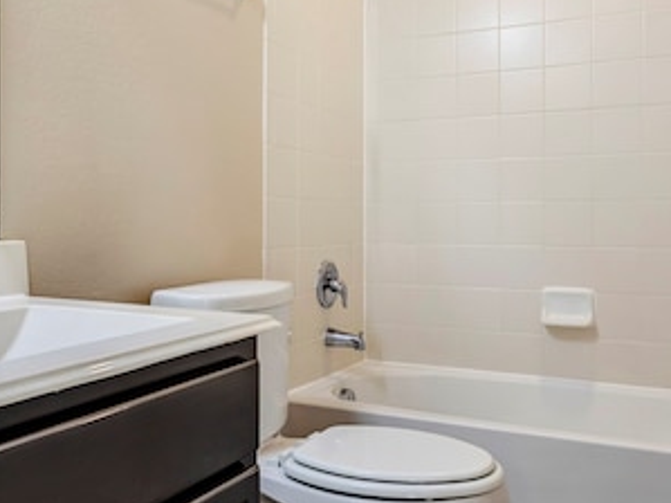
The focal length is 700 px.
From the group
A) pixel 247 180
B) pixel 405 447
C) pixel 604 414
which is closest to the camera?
pixel 405 447

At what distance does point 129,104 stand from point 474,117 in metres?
1.44

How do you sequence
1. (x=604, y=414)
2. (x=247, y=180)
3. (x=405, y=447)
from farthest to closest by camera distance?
(x=604, y=414), (x=247, y=180), (x=405, y=447)

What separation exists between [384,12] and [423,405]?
4.92 feet

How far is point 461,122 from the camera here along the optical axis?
8.51 feet

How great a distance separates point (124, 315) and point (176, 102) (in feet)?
2.57

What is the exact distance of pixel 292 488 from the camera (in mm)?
1524

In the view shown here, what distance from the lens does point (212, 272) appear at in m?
1.83

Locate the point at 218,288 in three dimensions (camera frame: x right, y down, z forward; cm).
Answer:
(-27, 8, 161)

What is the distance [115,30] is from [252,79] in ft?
1.89

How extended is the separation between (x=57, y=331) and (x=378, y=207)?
1801 mm

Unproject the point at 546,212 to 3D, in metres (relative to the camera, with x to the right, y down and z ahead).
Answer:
(0.74, -0.14, 2.50)

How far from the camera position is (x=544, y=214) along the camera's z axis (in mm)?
2499

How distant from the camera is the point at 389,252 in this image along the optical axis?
8.97 feet

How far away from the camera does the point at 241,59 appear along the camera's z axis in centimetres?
193

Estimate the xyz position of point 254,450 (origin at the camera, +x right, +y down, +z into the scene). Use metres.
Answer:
(-0.12, 0.28, 1.01)

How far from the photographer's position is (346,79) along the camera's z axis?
8.46 feet

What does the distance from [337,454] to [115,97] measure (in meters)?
0.92

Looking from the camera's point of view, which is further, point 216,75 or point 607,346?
point 607,346

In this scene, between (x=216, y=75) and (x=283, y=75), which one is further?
(x=283, y=75)

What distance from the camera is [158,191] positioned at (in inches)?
64.0

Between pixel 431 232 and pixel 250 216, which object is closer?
pixel 250 216

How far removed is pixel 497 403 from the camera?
2.52 meters
